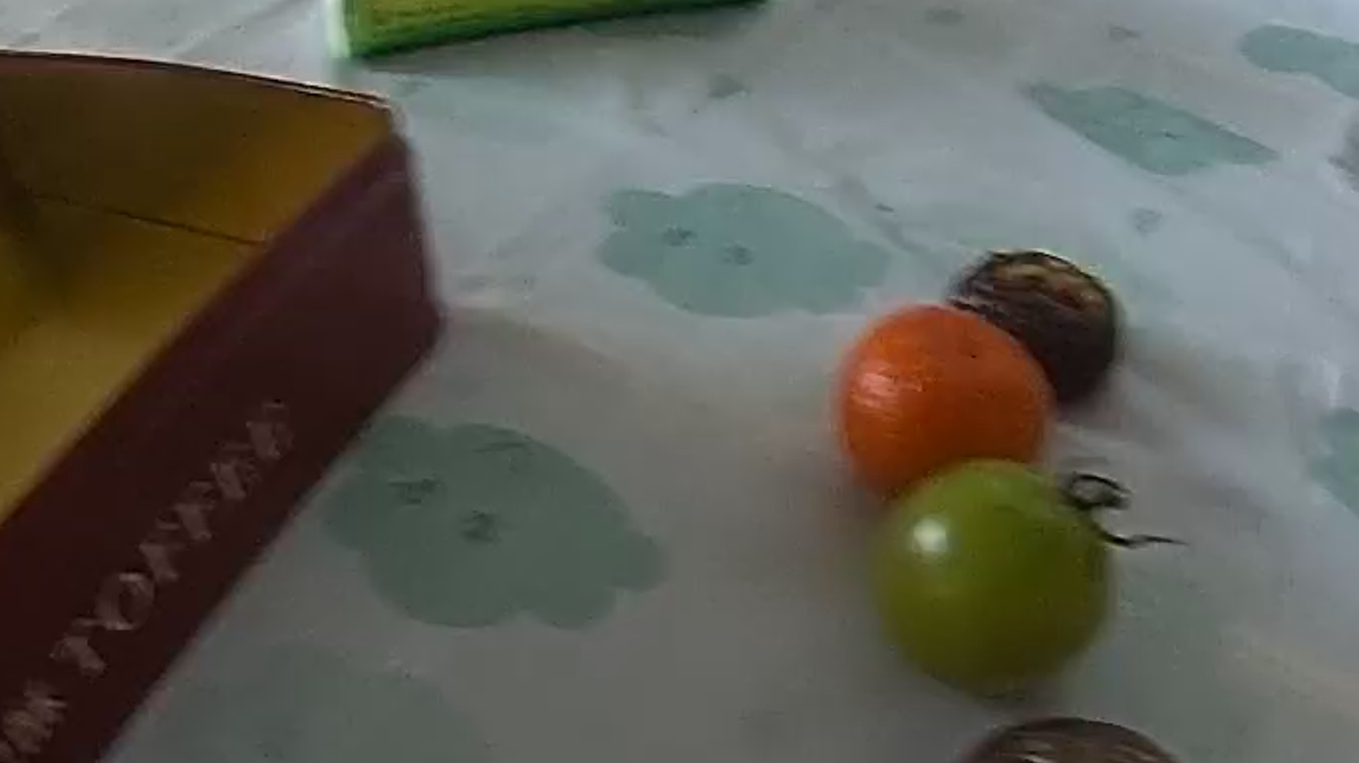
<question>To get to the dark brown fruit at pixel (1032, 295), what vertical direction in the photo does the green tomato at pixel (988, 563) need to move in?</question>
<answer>Up.</answer>
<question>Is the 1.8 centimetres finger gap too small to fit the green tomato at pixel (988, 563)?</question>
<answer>Yes.</answer>
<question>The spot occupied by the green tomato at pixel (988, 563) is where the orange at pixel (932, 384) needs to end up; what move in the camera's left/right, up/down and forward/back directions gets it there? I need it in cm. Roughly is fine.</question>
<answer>Right: 0 centimetres; down: 3 centimetres; back: 3 centimetres.</answer>
